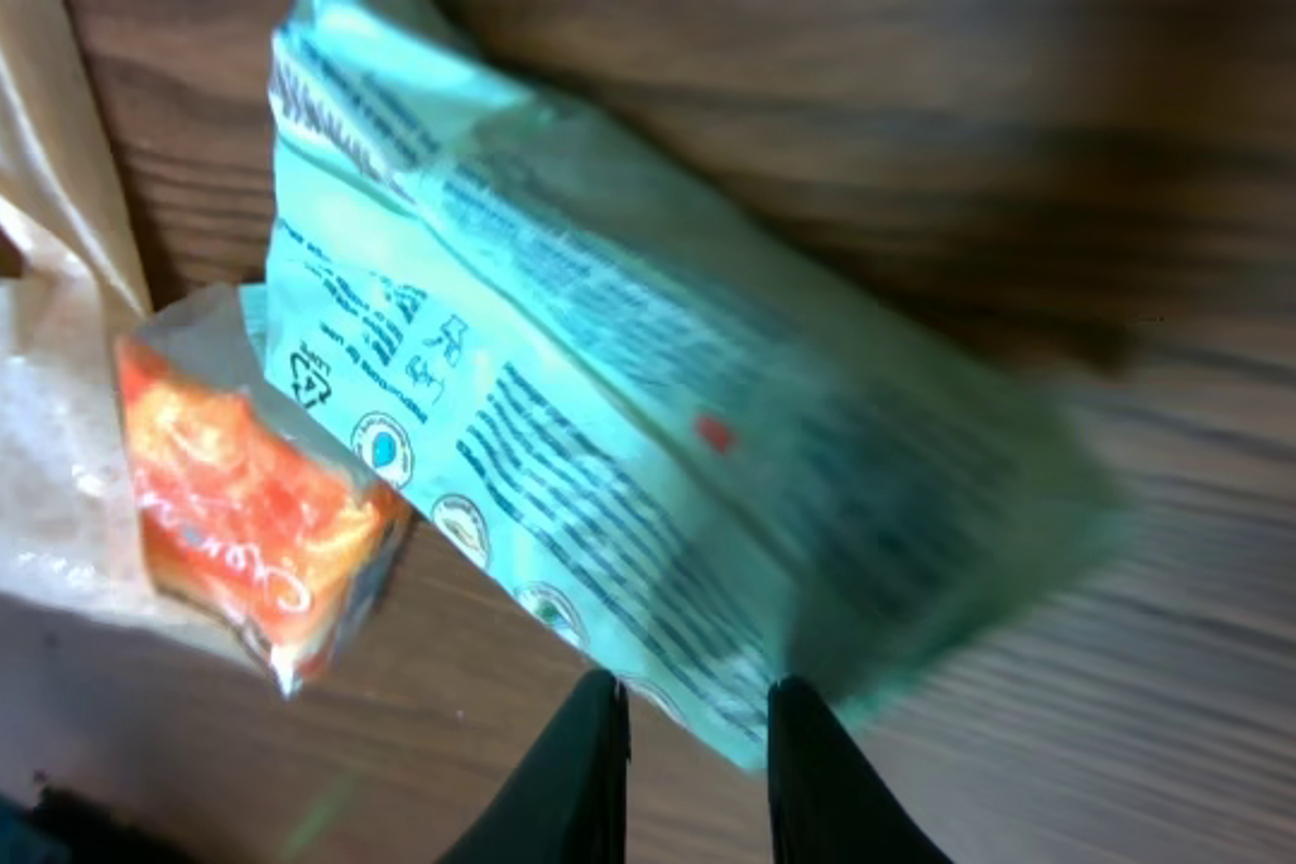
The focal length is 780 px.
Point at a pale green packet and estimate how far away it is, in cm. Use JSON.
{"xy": [759, 490], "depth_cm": 9.7}
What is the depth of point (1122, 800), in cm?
13.0
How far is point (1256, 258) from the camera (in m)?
0.085
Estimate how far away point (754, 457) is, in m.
0.096
